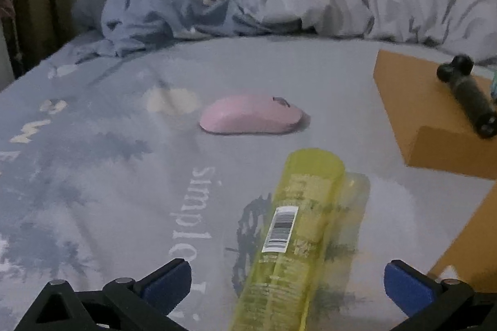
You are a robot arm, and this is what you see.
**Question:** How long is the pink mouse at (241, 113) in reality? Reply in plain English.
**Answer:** In the real world, the longest dimension of the pink mouse at (241, 113) is about 11.0 centimeters.

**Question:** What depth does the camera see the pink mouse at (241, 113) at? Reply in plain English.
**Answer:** Seen from the camera, the pink mouse at (241, 113) lies at a depth of 30.4 centimeters.

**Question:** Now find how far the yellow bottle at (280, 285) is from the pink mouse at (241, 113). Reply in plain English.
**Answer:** The straight-line distance between the pink mouse at (241, 113) and the yellow bottle at (280, 285) is 20.4 centimeters.

